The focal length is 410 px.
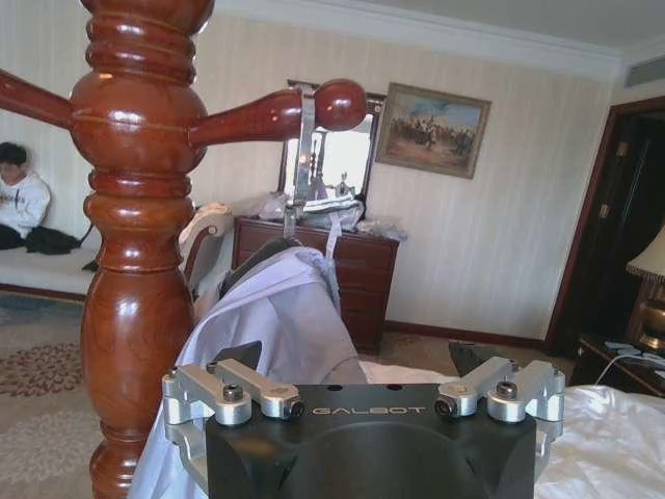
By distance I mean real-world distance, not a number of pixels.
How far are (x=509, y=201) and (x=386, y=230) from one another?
3.962 feet

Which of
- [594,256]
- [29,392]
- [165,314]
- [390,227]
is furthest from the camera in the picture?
[594,256]

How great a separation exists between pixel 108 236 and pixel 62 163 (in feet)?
12.072

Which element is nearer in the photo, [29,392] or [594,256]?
[29,392]

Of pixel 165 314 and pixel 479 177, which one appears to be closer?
pixel 165 314

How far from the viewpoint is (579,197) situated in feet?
11.248

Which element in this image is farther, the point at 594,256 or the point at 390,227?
the point at 594,256

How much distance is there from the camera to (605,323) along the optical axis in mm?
3398

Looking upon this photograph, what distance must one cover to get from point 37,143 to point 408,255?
313.0 cm

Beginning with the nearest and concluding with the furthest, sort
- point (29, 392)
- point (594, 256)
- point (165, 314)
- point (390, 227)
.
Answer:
point (165, 314), point (29, 392), point (390, 227), point (594, 256)

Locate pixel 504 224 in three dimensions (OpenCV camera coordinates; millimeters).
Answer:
(1439, -263, 3464)

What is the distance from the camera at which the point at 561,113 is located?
10.752 ft

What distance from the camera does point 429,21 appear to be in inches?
121.45

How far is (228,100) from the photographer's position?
3.161 m

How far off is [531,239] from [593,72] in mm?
1394

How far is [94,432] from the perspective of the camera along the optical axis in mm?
1856

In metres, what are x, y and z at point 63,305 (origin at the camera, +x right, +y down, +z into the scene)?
(-2.053, 0.380, 3.081)

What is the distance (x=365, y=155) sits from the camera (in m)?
3.257

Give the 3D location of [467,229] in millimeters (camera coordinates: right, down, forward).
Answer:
(1119, -218, 3462)

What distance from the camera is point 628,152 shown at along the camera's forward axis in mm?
3178

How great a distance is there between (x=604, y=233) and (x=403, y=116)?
189.9cm

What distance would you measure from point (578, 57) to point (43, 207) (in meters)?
4.410

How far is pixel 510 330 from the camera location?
3680 millimetres
